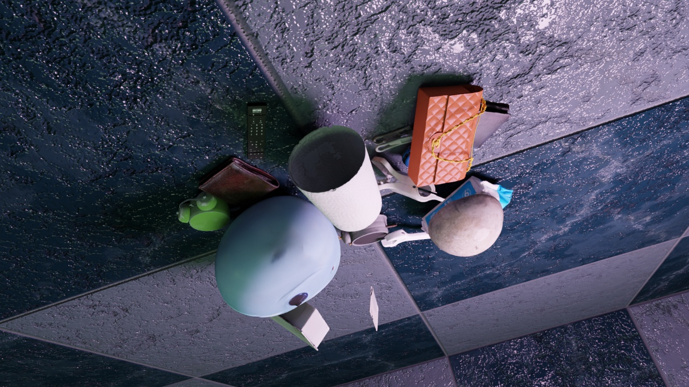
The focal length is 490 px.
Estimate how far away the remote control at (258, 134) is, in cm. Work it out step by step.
Edges: (257, 102), (256, 158)
Real span parallel to the image plane ≈ 9.5 cm
Span in pixels = √((257 − 256)² + (158 − 102)²) = 56 px
Distance = focal length × real span / span in pixels = 490 × 9.5 / 56 = 83.1 cm
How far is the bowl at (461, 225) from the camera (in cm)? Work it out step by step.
Edges: (427, 226), (502, 226)
Real span parallel to the image plane ≈ 16.9 cm
Span in pixels = 502 − 427 = 75 px
Distance = focal length × real span / span in pixels = 490 × 16.9 / 75 = 110.4 cm
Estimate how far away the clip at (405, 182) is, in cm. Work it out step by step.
Edges: (371, 160), (444, 199)
Real span parallel to the image plane ≈ 16.3 cm
Span in pixels = √((444 − 371)² + (199 − 160)²) = 83 px
Distance = focal length × real span / span in pixels = 490 × 16.3 / 83 = 96.2 cm
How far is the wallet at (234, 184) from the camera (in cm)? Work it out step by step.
Edges: (199, 188), (278, 182)
Real span parallel to the image plane ≈ 15.2 cm
Span in pixels = √((278 − 199)² + (188 − 182)²) = 79 px
Distance = focal length × real span / span in pixels = 490 × 15.2 / 79 = 94.3 cm
